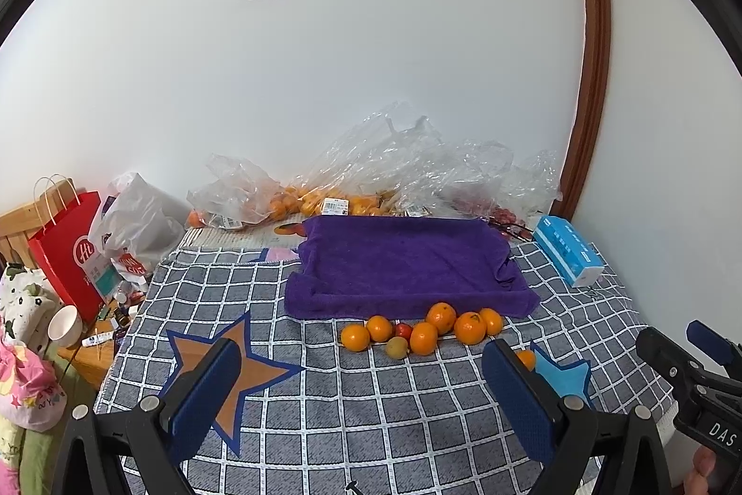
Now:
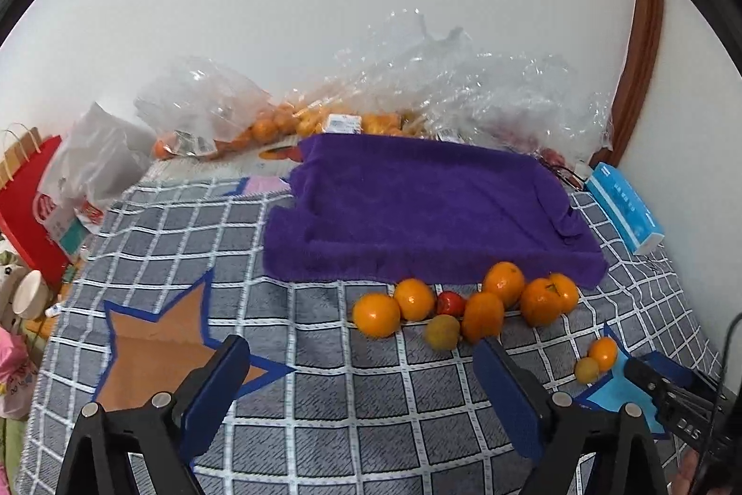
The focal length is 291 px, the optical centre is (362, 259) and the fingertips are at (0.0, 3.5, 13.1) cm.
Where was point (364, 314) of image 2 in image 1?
[347, 337]
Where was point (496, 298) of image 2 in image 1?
[431, 326]
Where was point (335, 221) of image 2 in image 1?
[329, 282]
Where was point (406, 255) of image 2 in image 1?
[376, 301]
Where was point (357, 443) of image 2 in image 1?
[342, 409]
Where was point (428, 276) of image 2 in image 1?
[390, 314]
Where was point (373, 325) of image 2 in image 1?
[353, 343]
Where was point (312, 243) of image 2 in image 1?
[315, 296]
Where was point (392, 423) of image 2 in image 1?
[364, 399]
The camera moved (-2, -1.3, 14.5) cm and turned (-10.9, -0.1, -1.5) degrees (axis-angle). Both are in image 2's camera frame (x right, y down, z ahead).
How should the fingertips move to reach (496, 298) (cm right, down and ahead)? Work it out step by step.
Match in image 1: (431, 326)
Lens distortion: too large to triangulate
Depth by eye: about 20.5 cm
Right of the camera: about 10.3 cm
Down from the camera: about 3.1 cm
From the fingertips = (right, down, depth) - fingertips = (10.3, 3.1, 20.5) - (0.0, 3.5, 13.1) = (10.3, -0.4, 7.4) cm
Would the fingertips close on that exact spot? no
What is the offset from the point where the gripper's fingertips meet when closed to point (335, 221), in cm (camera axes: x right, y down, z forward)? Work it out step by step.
Match in image 1: (329, 282)
Lens distortion: small
With the camera's turn undone = (329, 282) rotated by (10.9, 0.1, 1.5) degrees = (330, 226)
Shift in x = 330 - 335 = -5 px, too small to triangulate
Depth by eye: about 27.0 cm
Right of the camera = (x - centre x) * depth / focal length = (335 - 362) * 27.0 / 291 = -2.5 cm
Down from the camera = (y - centre y) * depth / focal length = (221 - 259) * 27.0 / 291 = -3.5 cm
From the fingertips = (right, down, depth) - fingertips = (-2.5, -3.5, 27.0) - (0.0, 3.5, 13.1) = (-2.5, -7.0, 13.9) cm
Would the fingertips close on that exact spot? no
